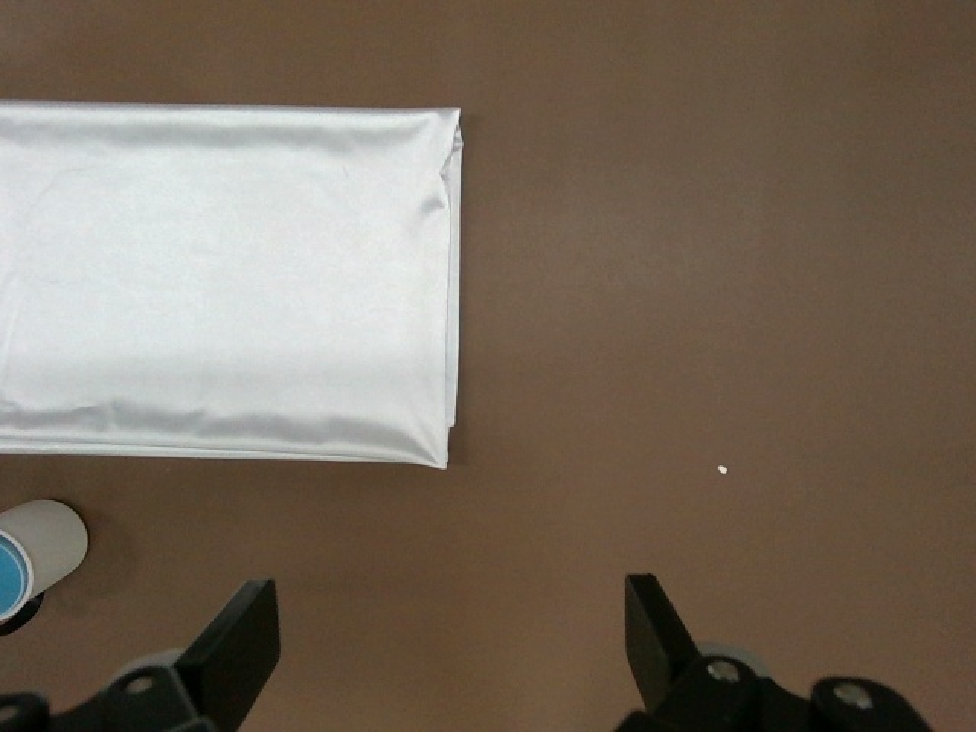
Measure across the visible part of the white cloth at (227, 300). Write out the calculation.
Physical size: about 34.7 cm
Endpoints: (225, 456), (231, 107)
Size in pixels = sqrt((231 - 225)^2 + (456 - 107)^2) = 349 px
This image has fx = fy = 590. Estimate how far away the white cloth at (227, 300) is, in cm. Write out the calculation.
Depth = focal length * physical size / size in pixels = 590 * 34.7 / 349 = 58.7 cm
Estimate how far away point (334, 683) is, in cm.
64.4
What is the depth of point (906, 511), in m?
0.608
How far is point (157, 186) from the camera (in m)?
0.580
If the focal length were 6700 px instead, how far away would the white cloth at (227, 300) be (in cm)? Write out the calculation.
Depth = focal length * physical size / size in pixels = 6700 * 34.7 / 349 = 666.2 cm
